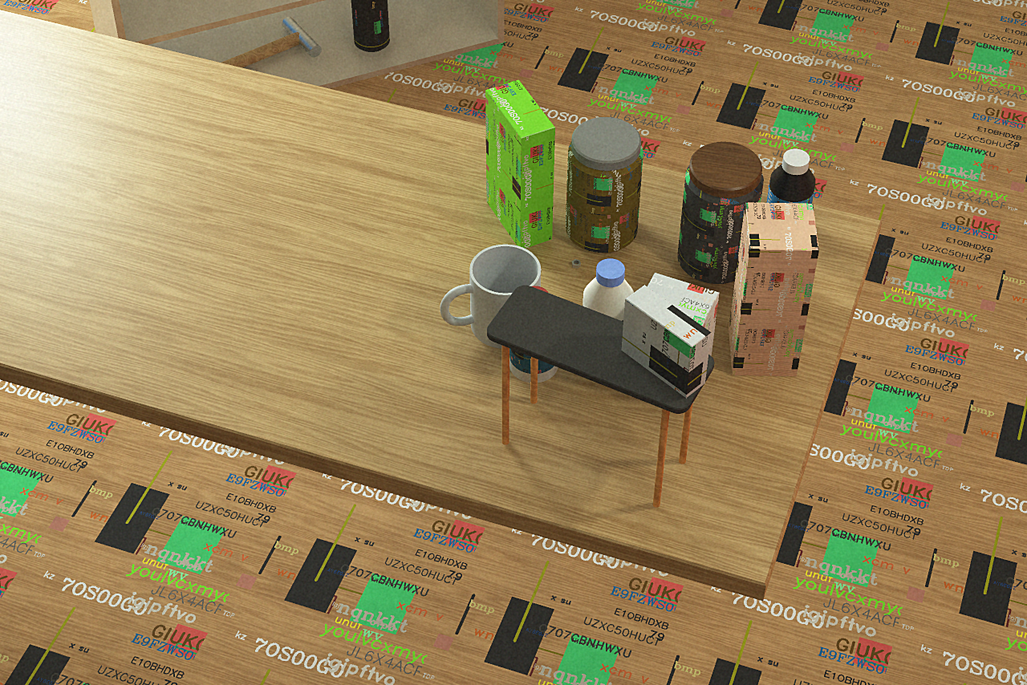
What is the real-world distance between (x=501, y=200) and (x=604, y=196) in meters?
0.139

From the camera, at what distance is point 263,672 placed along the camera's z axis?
2.658 metres

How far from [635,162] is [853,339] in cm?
115.9

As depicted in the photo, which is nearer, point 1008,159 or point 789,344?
point 789,344

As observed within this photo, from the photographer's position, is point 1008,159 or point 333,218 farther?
point 1008,159

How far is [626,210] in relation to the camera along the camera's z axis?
208.7 cm

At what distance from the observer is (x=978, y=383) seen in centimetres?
303.9

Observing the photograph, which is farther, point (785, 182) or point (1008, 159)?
point (1008, 159)

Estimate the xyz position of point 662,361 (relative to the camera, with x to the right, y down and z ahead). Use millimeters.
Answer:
(143, 18, 1760)

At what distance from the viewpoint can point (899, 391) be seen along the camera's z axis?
302.7 centimetres

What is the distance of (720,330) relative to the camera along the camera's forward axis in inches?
80.81

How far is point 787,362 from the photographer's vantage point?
6.524 feet

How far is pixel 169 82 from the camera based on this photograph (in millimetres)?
2339

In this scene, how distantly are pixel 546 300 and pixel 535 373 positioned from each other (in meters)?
0.118

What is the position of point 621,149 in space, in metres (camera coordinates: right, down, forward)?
(0.120, -0.215, 2.040)

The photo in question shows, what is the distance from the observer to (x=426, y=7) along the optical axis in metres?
3.694

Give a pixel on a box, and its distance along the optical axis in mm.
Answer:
(773, 288), 1904 mm

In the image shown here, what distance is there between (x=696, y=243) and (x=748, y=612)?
859mm
